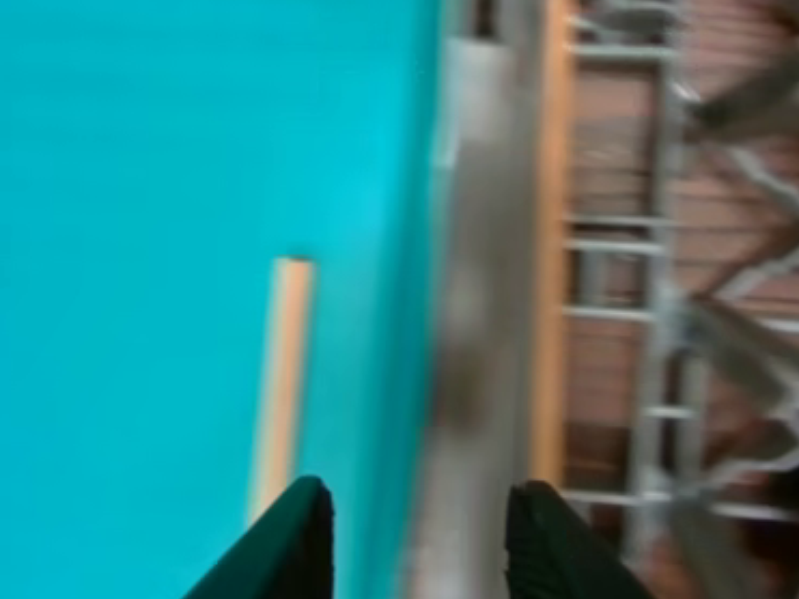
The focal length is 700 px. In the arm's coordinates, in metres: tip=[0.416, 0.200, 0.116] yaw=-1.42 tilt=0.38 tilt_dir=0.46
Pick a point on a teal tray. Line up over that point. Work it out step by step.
Teal tray: pixel (87, 76)
Where the gripper would land: (463, 357)
Gap right in the image ≈ -0.127 m
Gap up in the image ≈ 0.085 m
Image right, in the arm's axes = (cos(yaw), sin(yaw)) = (cos(-1.42), sin(-1.42)) = (0.150, -0.989)
Image up, in the arm's axes = (-sin(yaw), cos(yaw)) = (0.989, 0.150)
Move = gap right · image right + gap up · image up = -0.127 · (0.150, -0.989) + 0.085 · (0.989, 0.150) = (0.065, 0.138) m
Target = tip + move = (0.416, 0.200) + (0.065, 0.138) = (0.481, 0.338) m
Length of the move = √(0.065² + 0.138²) = 0.153 m
Lined up already (within 0.02 m)? 0.153 ≥ 0.02, so no
